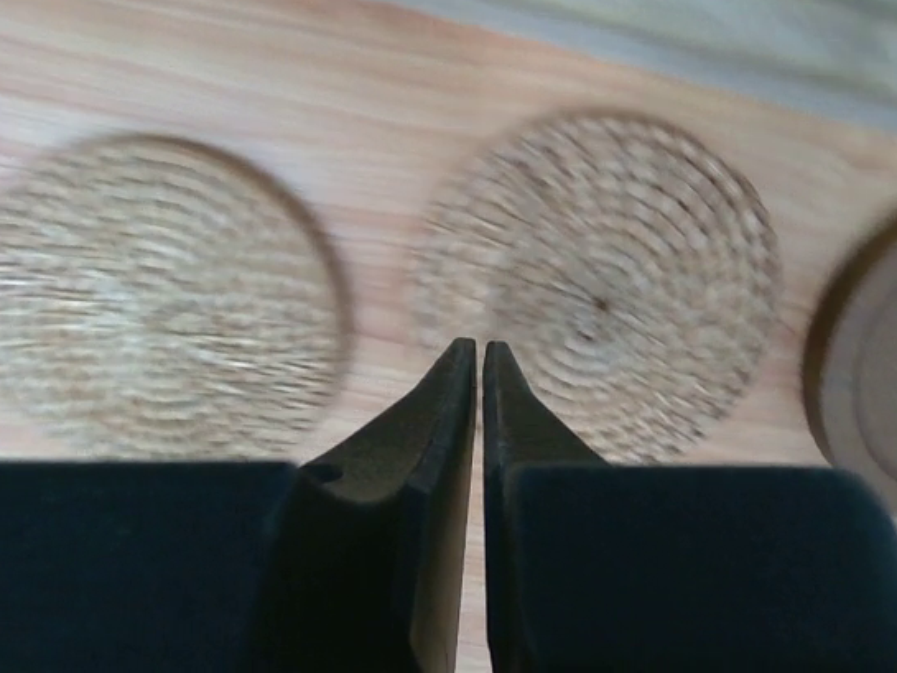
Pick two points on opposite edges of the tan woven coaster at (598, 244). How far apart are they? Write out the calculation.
True size ≈ 10.3 cm
Opposite edges: (457, 180), (757, 363)
Size in pixels = √((757 − 457)² + (363 − 180)²) = 351 px
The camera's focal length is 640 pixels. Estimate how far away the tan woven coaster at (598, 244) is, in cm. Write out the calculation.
Distance from the camera = focal length × true size ÷ size in pixels = 640 × 10.3 ÷ 351 = 18.8 cm
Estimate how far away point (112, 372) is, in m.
0.176
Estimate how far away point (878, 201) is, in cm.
18.5
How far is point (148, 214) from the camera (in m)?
0.166
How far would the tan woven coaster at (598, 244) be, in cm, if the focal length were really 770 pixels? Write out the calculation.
Distance from the camera = focal length × true size ÷ size in pixels = 770 × 10.3 ÷ 351 = 22.6 cm
